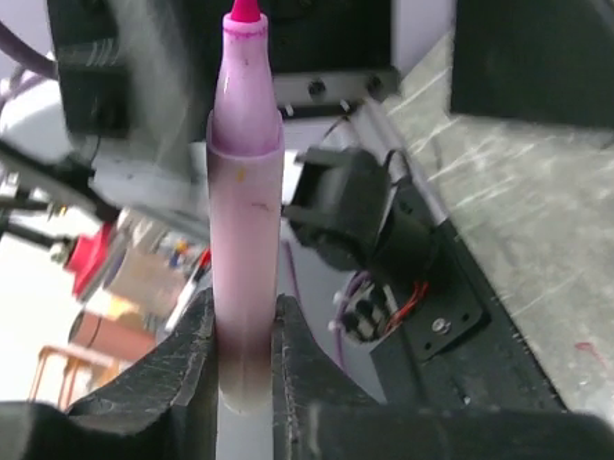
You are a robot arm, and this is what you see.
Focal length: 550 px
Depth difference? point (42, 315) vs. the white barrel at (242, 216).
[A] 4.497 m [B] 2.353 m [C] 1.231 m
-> [B]
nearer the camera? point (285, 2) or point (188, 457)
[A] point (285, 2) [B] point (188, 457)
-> [B]
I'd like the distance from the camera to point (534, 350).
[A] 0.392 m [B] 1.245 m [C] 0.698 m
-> [A]
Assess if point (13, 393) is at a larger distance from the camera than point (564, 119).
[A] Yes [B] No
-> [A]
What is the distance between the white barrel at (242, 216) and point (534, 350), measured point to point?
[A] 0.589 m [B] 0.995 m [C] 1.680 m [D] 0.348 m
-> [D]
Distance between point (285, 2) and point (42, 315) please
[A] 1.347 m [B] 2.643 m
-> [B]
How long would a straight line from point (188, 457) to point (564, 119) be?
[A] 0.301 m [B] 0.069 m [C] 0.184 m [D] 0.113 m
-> [D]
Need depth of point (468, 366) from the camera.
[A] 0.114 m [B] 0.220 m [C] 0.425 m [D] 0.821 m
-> [C]
